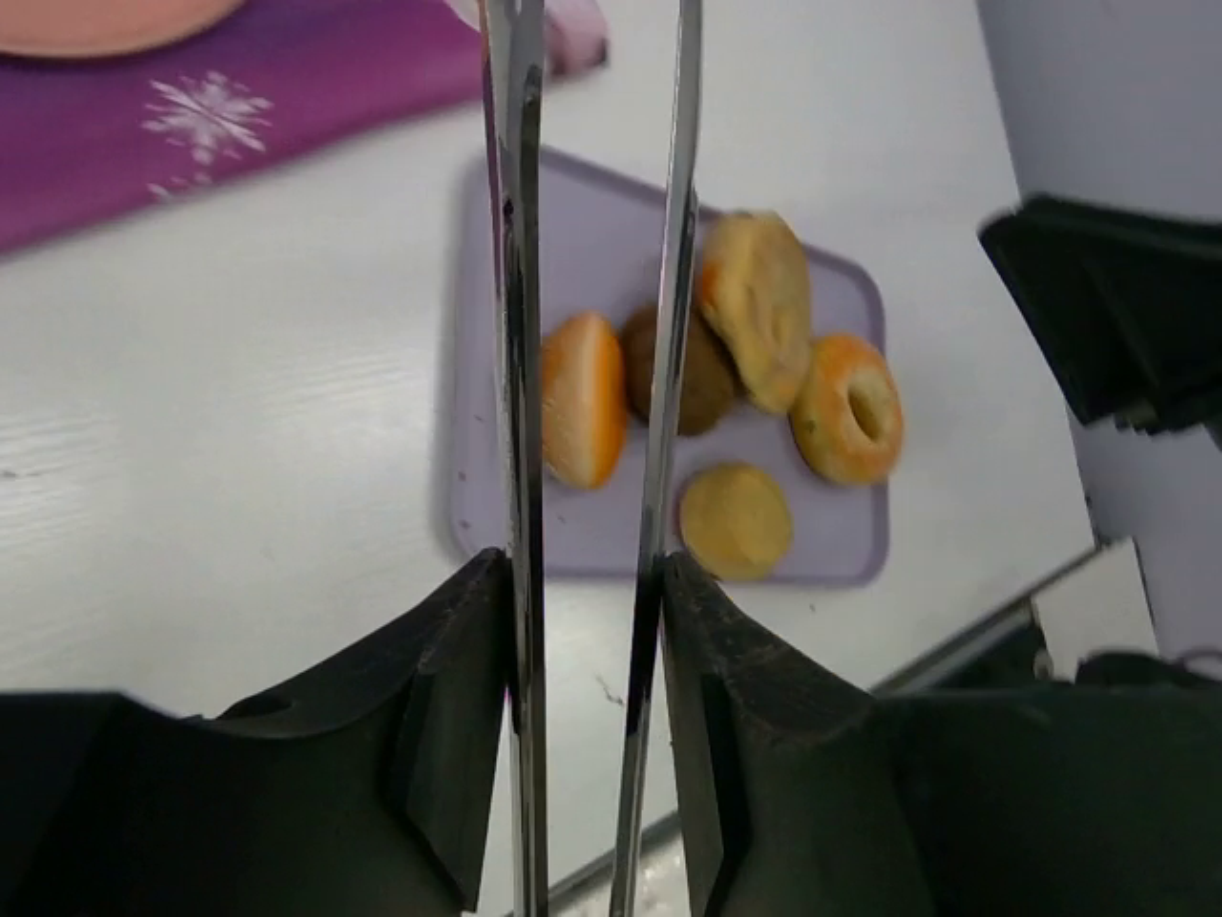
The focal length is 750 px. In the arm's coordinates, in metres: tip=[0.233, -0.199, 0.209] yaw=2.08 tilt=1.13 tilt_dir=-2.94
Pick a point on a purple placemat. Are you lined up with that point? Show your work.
Purple placemat: pixel (107, 138)
Going straight down, the gripper lands at: (345, 569)
Error right in the image ~ -0.098 m
Error up in the image ~ 0.157 m
Image right, in the arm's axes = (cos(yaw), sin(yaw)) = (cos(2.08), sin(2.08)) = (-0.487, 0.873)
Image up, in the arm's axes = (-sin(yaw), cos(yaw)) = (-0.873, -0.487)
Move = error right * image right + error up * image up = -0.098 * (-0.487, 0.873) + 0.157 * (-0.873, -0.487) = (-0.089, -0.162) m
New position = tip + move = (0.233, -0.199) + (-0.089, -0.162) = (0.144, -0.361) m
Distance to move = sqrt((-0.089)**2 + (-0.162)**2) = 0.185 m
Lined up (within 0.02 m)? 0.185 >= 0.02, so no
